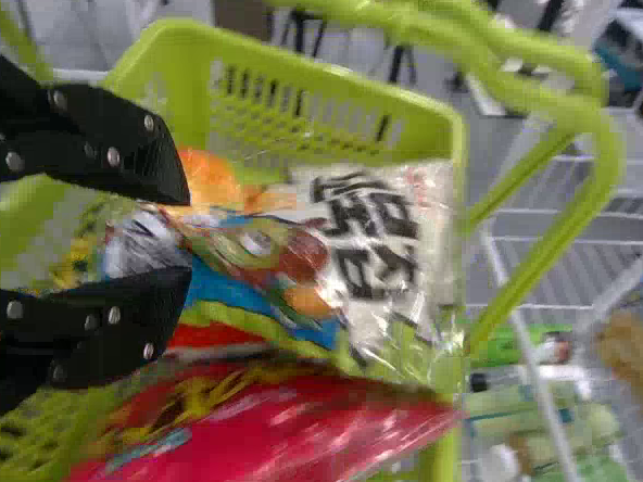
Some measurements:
Could you work out the distance between point (641, 188) and point (606, 444) in cm?
125.6cm.
What depth would a depth sensor at the camera report for point (591, 461) in cm?
53.0cm.
Please verify whether the lens is less than 90cm from point (635, 392). True or false?
True.
does point (559, 439) sit closer to the lens than point (641, 188) does
True or false?
True.
what's the real distance point (591, 461) to point (126, 289)
Measure in cm.
62.0cm.
Calculate the distance from point (635, 392) to point (559, 439). Measure in cm.
8.6cm.
In this picture, how far from the camera is point (506, 140) in cm?
180.4cm.
